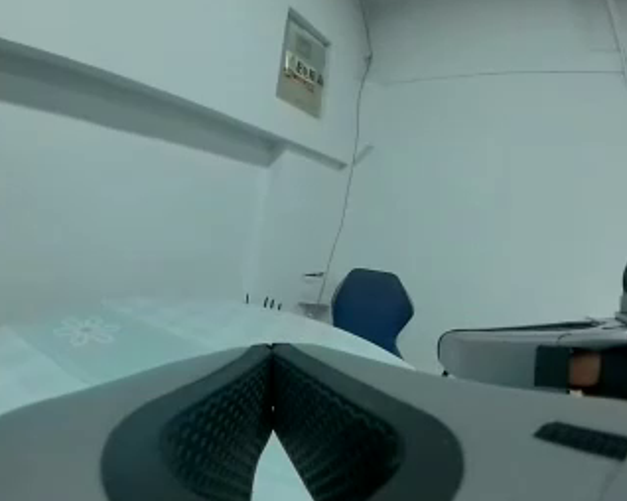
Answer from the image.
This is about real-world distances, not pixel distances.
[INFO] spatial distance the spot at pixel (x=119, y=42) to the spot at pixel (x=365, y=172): 63.9 inches
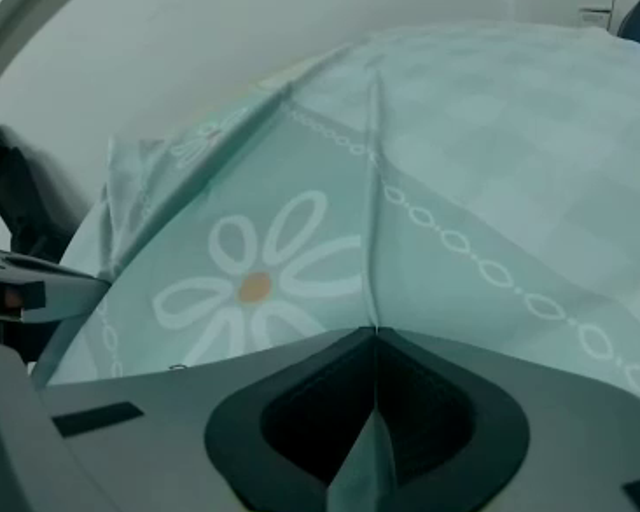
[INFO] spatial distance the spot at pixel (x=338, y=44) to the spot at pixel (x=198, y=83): 21.4 inches
